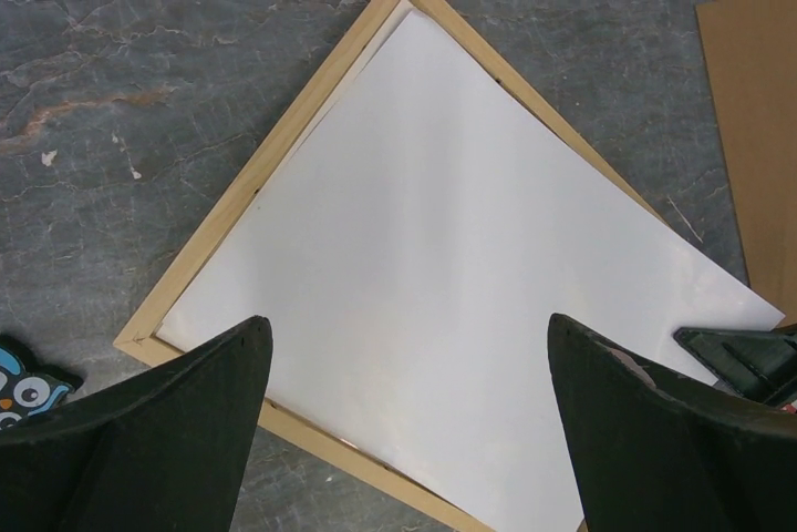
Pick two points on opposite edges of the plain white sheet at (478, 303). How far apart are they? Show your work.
Real span ≈ 31.4 cm
Opposite edges: (359, 447), (592, 168)
Apparent span = sqrt((592 - 359)^2 + (447 - 168)^2) = 363 px
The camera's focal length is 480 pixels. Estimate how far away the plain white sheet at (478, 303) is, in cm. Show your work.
Distance from the camera = focal length * real span / apparent span = 480 * 31.4 / 363 = 41.5 cm
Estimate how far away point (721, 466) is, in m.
0.07
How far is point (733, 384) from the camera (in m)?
0.39
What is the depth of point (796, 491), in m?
0.05
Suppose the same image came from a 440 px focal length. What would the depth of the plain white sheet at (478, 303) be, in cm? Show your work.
Distance from the camera = focal length * real span / apparent span = 440 * 31.4 / 363 = 38.1 cm
